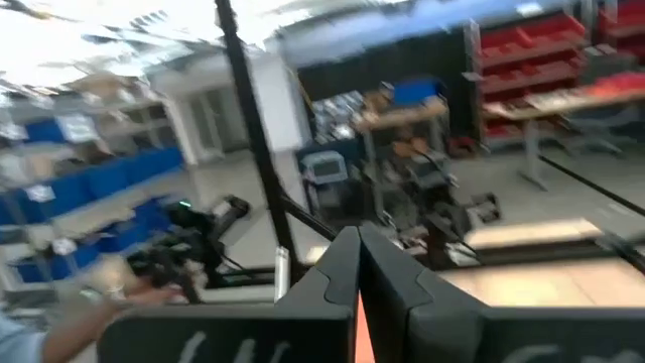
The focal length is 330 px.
<question>Along the viewing direction, how far away is pixel (546, 124), in m? Format: JSON</question>
<answer>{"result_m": 2.98}</answer>
<question>Give the depth of pixel (32, 253) relative to the camera. Report lengths in m. Format: JSON</question>
<answer>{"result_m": 2.42}</answer>
<question>From where this photo was taken, how far away is pixel (306, 86), in m? Format: JSON</question>
<answer>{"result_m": 3.63}</answer>
<question>Guess how far pixel (41, 151) is from the lens. Report lengths in m. Format: JSON</question>
<answer>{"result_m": 2.59}</answer>
<question>Determine whether pixel (77, 295) or pixel (141, 35) is closer to the camera. Format: JSON</question>
<answer>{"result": "pixel (77, 295)"}</answer>
<question>What distance separates pixel (434, 162) from the camera, in m? Format: JSON</question>
<answer>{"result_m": 0.60}</answer>
